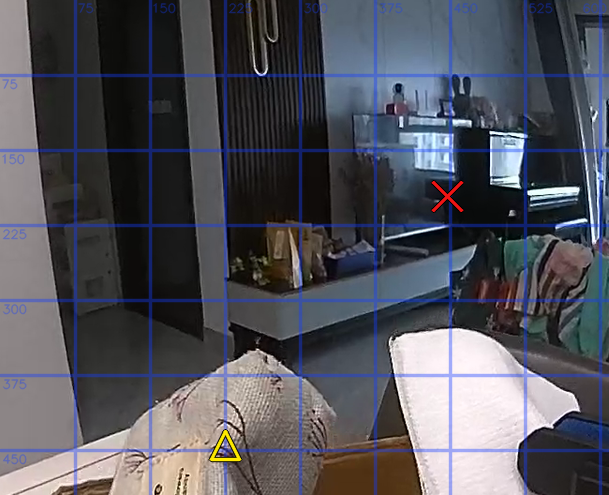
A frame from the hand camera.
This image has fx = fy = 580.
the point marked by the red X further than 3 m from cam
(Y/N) Y.
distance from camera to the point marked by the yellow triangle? 0.1 m.
